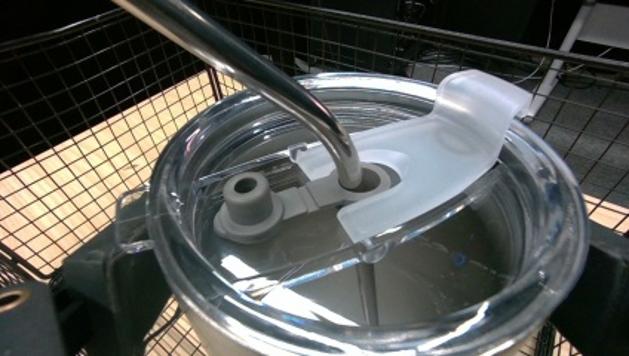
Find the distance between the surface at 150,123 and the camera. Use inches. 16.6
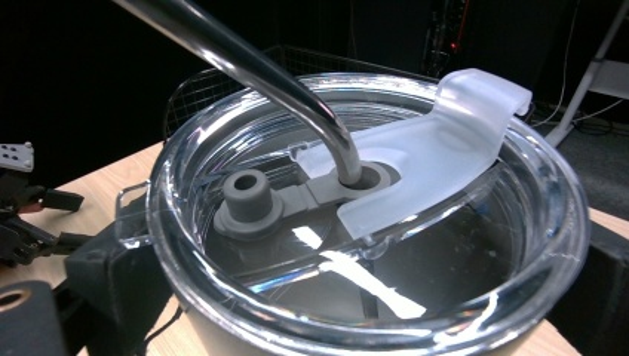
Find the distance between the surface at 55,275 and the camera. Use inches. 13.9
